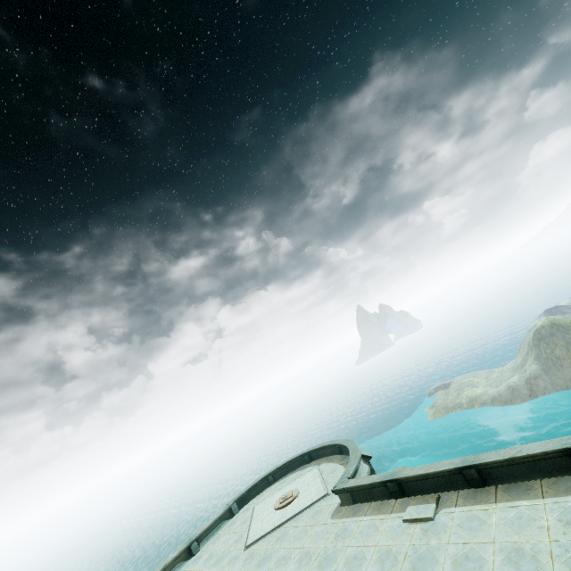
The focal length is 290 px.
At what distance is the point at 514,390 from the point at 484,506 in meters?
37.3

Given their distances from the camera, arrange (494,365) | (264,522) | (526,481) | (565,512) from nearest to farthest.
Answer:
(565,512)
(526,481)
(264,522)
(494,365)

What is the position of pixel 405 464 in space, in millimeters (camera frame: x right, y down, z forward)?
(16300, 24299, 38781)

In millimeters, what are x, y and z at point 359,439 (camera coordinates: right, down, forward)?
(17370, 36319, 67375)

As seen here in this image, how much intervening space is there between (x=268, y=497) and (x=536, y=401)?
119 feet

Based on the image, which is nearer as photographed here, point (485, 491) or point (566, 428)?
point (485, 491)

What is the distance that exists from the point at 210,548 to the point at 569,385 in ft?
141

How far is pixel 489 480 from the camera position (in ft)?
36.6

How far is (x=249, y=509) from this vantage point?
21.9m

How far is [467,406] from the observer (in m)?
44.0

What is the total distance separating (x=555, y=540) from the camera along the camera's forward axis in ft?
25.9

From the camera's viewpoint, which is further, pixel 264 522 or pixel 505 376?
pixel 505 376

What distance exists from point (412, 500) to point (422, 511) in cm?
99

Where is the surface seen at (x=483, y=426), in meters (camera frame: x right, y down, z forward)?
(27.75, 19.73, 40.09)

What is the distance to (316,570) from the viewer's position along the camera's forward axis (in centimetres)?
1180

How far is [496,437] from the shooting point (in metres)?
37.6

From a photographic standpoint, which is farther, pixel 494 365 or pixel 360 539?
pixel 494 365

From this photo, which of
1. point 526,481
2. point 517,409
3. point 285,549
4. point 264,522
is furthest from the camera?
point 517,409

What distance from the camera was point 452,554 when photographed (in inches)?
361

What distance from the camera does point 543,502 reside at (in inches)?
361

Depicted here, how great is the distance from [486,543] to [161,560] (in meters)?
98.9

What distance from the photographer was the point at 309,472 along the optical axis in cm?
2231

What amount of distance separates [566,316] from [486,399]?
21.9m
